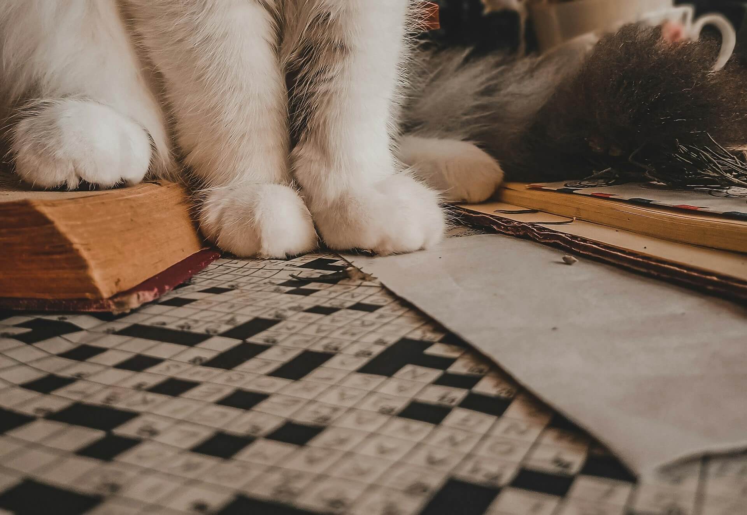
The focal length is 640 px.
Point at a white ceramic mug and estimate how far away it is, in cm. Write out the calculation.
Position in the image: (698, 27)
Edge pixels: (648, 13), (736, 44)
Apparent size = sqrt((736 - 648)**2 + (44 - 13)**2) = 93 px
Real size ~ 5.5 cm
Distance = focal length * real size / apparent size = 640 * 5.5 / 93 = 37.8 cm
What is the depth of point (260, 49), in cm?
28.2
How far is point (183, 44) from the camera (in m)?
0.27
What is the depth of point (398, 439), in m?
0.16
